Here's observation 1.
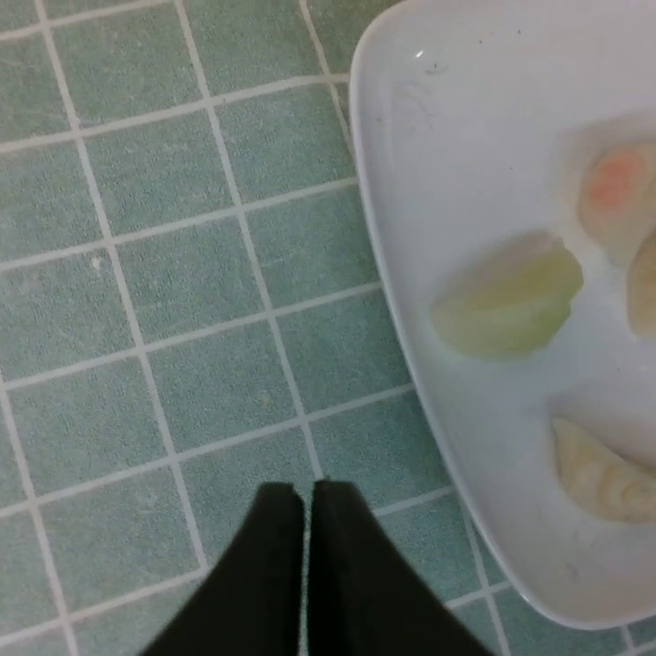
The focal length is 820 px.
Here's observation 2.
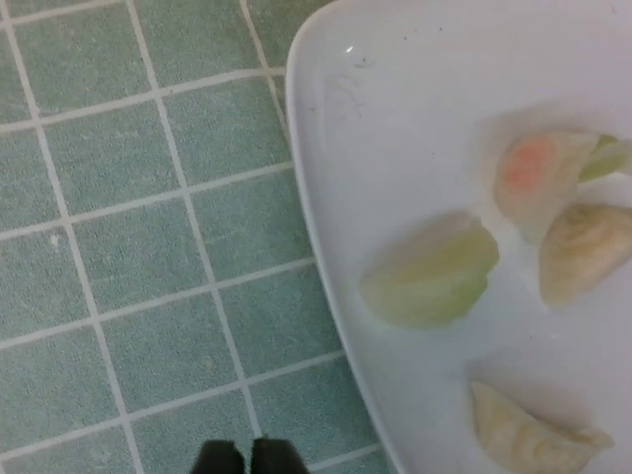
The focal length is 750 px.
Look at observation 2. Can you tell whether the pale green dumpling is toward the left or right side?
Right.
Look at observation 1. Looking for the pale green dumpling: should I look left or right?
Right.
